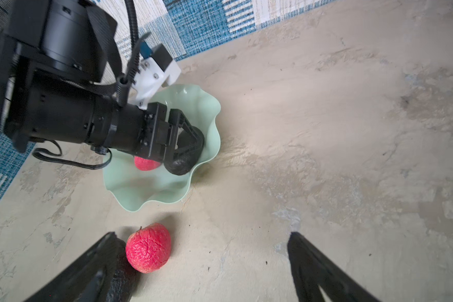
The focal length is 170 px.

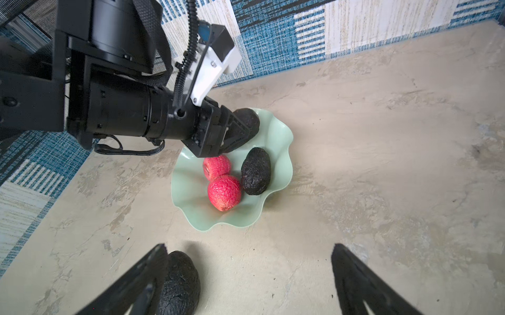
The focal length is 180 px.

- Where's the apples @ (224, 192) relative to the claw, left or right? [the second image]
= left
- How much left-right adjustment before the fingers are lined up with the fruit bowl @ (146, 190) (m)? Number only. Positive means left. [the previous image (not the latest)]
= 0.093
